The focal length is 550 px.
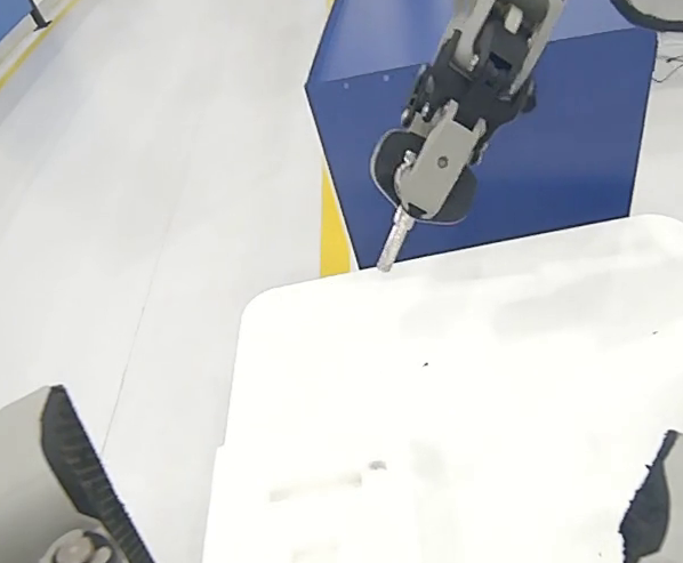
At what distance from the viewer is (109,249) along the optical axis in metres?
2.217

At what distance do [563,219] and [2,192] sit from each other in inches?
113.09

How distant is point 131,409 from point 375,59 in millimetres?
1210

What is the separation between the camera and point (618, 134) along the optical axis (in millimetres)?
705

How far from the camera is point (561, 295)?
65.6 centimetres

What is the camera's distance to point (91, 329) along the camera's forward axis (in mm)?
1876

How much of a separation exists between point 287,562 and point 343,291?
392 mm

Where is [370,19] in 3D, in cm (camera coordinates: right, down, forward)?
(4.3, -36.4, 86.1)

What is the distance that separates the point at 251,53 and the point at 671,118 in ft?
7.179

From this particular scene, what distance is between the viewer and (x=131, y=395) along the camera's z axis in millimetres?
1595

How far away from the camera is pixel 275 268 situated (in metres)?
1.860

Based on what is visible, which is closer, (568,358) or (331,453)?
(331,453)

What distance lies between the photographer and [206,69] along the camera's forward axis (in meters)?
3.314

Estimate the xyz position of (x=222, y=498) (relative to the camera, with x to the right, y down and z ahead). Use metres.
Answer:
(-0.120, 0.211, 0.516)

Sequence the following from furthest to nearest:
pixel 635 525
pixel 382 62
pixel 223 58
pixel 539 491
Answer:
pixel 223 58, pixel 382 62, pixel 539 491, pixel 635 525

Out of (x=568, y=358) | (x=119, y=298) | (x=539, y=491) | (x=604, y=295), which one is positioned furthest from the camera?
(x=119, y=298)

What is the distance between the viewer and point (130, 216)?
2.352 meters

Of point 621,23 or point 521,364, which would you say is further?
point 621,23

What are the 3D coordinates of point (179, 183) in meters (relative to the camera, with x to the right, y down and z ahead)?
(-0.667, -0.395, 2.445)

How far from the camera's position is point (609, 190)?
0.750 metres

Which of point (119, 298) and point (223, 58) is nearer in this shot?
point (119, 298)

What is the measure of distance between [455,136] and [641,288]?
18.29 inches
